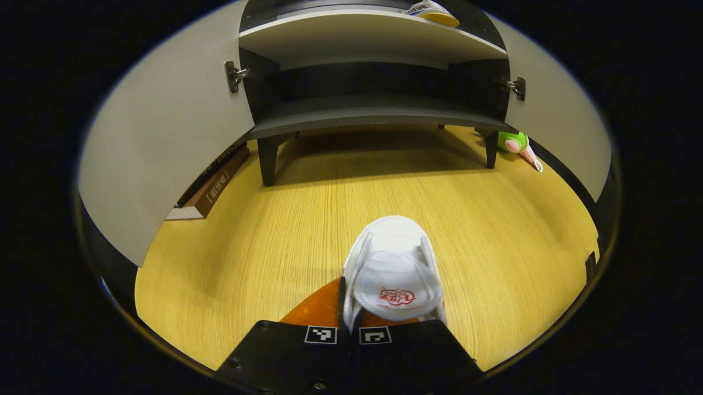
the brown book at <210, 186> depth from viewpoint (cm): 28.6
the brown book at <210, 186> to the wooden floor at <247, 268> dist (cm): 21.8
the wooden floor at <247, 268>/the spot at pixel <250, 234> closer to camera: wooden floor at <247, 268>
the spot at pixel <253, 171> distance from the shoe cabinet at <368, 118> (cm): 28.9
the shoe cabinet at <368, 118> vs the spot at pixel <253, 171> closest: shoe cabinet at <368, 118>
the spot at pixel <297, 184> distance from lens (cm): 31.6
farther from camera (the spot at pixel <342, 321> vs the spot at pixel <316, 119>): spot at pixel <316, 119>
